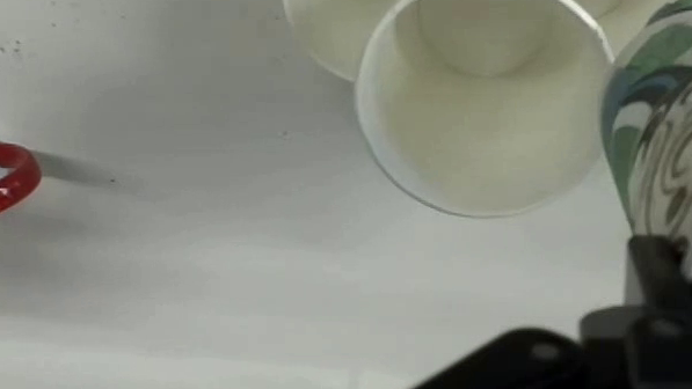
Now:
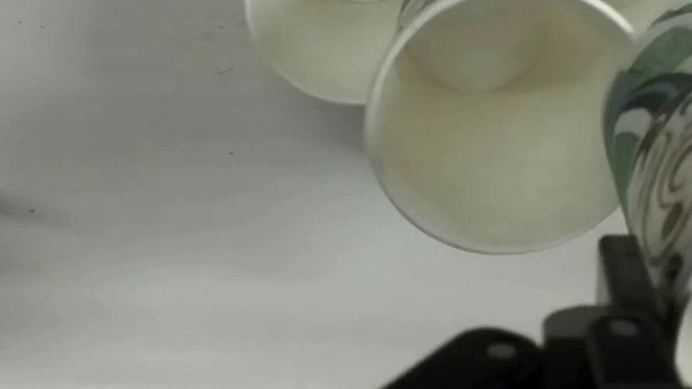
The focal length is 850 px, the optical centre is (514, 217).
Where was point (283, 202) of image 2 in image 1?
[331, 179]
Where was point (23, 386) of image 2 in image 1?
[102, 338]
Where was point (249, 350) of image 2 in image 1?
[300, 315]
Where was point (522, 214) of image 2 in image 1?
[507, 184]
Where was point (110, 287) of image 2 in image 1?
[178, 252]
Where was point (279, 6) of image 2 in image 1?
out of view
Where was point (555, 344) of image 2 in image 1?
on the gripper
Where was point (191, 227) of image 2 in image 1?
[249, 200]
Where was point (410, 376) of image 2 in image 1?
on the gripper
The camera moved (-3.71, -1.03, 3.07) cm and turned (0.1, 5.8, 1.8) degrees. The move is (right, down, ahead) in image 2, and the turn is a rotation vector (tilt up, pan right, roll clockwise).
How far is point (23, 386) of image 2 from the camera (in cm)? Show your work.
In image 1: (102, 338)
Lens distortion: small
Corrected for the turn = (102, 338) rotated by (-0.1, -5.8, -1.8) degrees = (-6, 361)
Parallax in x = -6 - 23 = -29 px
Pixels from centre = -6 - 514 = -520 px
Depth = (focal length · move right - pixels from centre · move ahead) / parallax = (850 · (-3.71) - (-520) · 3.07) / (-29) = (-3153.5 - (-1596.4)) / (-29) = -1557.1 / (-29) = 53.7 cm
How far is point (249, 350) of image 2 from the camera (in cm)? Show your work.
In image 1: (300, 315)
Lens distortion: small
Corrected for the turn = (300, 315) rotated by (-0.1, -5.8, -1.8) degrees = (209, 328)
Parallax in x = 209 - 249 = -40 px
Pixels from centre = 209 - 514 = -305 px
Depth = (focal length · move right - pixels from centre · move ahead) / parallax = (850 · (-3.71) - (-305) · 3.07) / (-40) = (-3153.5 - (-936.35)) / (-40) = -2217.15 / (-40) = 55.4 cm
